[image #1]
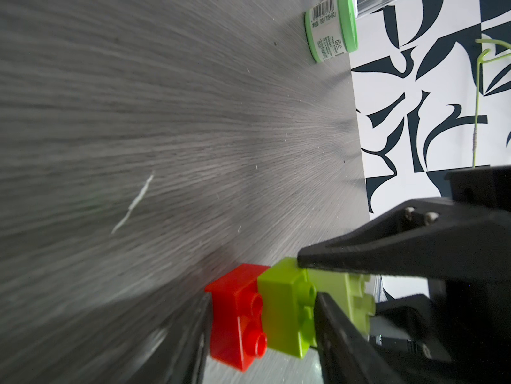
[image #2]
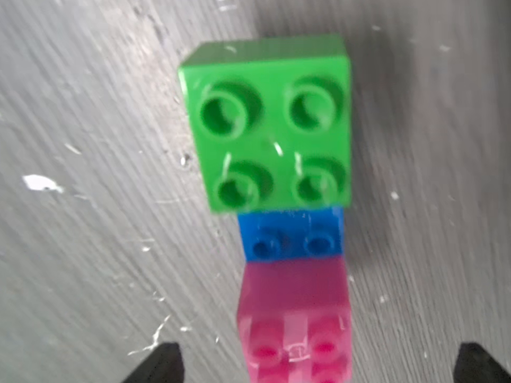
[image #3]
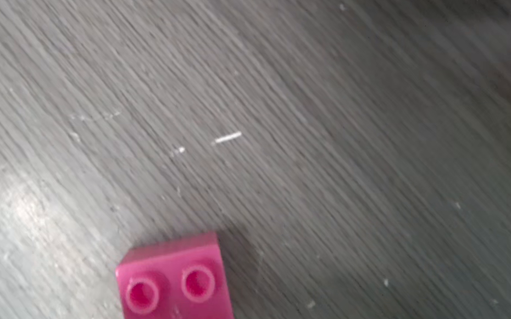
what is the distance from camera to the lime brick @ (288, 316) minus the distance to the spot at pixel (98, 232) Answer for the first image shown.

1.1 inches.

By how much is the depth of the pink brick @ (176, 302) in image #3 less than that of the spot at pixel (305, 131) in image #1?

4.7 inches.

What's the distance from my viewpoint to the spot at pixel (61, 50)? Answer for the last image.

4.5 inches.

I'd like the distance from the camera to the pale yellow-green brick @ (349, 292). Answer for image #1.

3.6 inches.

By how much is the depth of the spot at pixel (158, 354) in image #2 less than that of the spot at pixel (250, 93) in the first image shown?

1.6 inches.

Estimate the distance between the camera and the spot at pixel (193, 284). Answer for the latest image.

4.1 inches.

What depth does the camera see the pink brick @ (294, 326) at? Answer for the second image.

3.9 inches.

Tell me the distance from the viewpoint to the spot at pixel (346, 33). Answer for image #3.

5.0 inches.

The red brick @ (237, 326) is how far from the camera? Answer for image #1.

3.4 inches.

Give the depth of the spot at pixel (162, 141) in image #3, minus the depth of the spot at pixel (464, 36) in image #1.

-15.2 inches.

